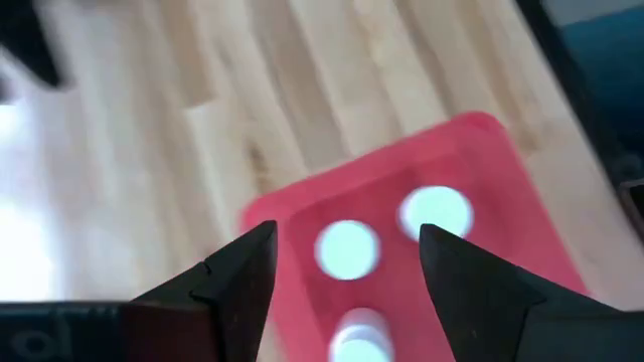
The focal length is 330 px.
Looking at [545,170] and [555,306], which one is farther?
[545,170]

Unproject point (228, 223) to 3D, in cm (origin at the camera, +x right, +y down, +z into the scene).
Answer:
(-8.6, 3.5, 29.2)

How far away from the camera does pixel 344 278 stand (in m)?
0.202

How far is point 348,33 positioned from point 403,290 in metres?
0.232

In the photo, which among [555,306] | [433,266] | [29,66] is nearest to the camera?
[555,306]

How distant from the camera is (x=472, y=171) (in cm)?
26.9

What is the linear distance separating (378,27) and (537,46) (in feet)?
0.447

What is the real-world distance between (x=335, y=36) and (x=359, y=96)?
0.208 ft

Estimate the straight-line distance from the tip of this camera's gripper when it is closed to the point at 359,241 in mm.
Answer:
96

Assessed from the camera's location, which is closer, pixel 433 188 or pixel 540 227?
pixel 433 188

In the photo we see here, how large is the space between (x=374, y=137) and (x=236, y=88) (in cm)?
13.9

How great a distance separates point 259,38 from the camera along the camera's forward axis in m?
0.313

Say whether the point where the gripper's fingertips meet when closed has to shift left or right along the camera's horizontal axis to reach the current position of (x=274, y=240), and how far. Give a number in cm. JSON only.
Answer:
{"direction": "left", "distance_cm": 2.5}

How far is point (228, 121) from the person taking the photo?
30.5cm

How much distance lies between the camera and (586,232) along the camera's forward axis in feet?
0.822

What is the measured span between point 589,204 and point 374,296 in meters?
0.183

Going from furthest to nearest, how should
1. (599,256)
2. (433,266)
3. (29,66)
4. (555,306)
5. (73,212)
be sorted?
(73,212) > (599,256) > (29,66) > (433,266) > (555,306)

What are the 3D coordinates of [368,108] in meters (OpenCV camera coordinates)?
(0.039, -0.068, 0.289)

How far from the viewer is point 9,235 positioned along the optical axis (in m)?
0.321

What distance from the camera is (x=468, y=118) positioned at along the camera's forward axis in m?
0.275

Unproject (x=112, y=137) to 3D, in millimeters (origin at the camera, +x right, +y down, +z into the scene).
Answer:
(-211, -47, 320)

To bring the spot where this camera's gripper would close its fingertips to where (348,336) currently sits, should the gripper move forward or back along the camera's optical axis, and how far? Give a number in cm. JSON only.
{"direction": "forward", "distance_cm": 9.4}

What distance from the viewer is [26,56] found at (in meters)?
0.170

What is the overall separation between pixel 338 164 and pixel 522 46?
187 mm

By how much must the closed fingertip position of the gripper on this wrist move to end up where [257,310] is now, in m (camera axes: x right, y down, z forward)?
(-0.027, 0.013, -0.026)

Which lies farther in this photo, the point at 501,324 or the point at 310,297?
the point at 310,297

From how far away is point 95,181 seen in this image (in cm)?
31.6
